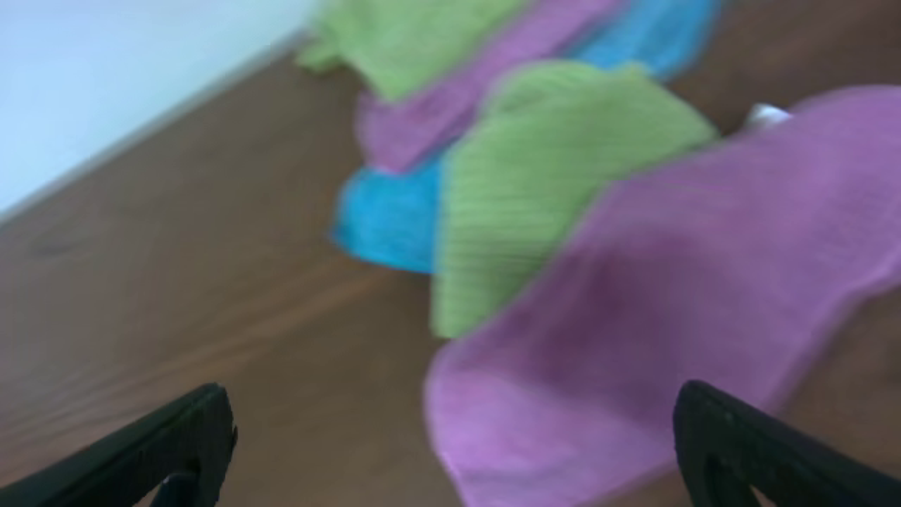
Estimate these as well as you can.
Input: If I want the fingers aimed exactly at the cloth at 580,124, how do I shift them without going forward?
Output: Aligning the claw with the cloth at 580,124 in the tool frame takes 0.058 m right and 0.039 m up.
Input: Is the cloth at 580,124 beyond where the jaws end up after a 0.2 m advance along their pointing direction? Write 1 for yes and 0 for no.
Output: 0
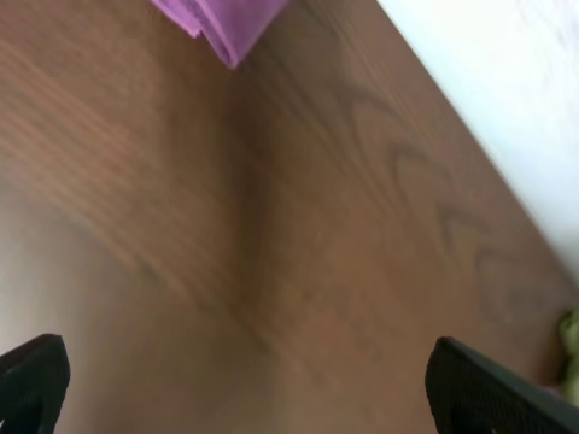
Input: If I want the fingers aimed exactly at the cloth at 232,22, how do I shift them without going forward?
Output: Aligning the claw with the cloth at 232,22 in the tool frame takes 0.009 m left and 0.075 m up.
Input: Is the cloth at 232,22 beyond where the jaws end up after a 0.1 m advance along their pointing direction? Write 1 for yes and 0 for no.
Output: 1
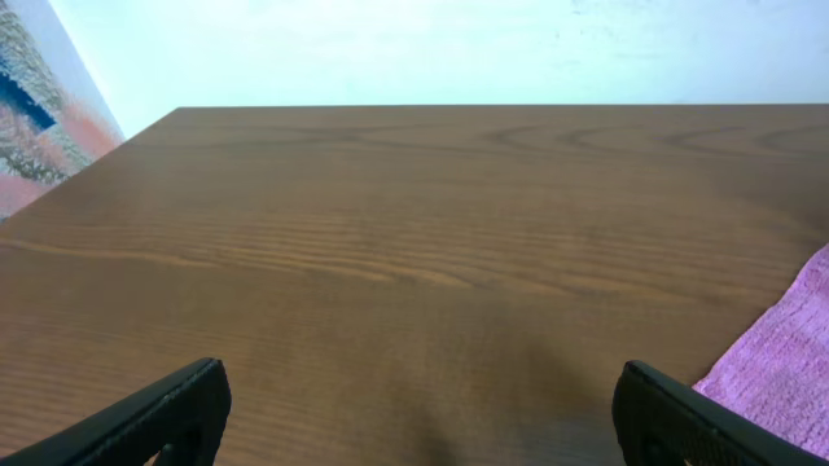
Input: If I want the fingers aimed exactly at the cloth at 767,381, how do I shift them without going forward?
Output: Aligning the claw with the cloth at 767,381 in the tool frame takes 0.206 m right and 0.113 m down.
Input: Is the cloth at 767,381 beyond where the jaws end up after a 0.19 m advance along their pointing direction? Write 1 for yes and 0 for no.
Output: 0
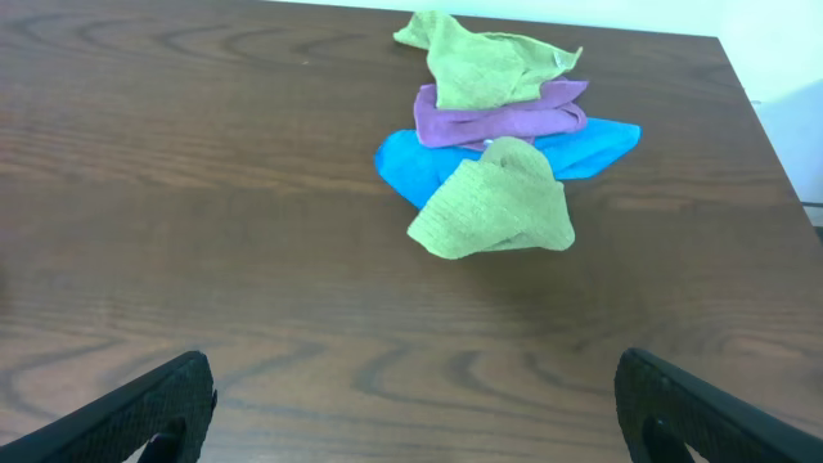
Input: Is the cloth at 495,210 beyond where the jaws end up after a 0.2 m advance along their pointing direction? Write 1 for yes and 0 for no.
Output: 1
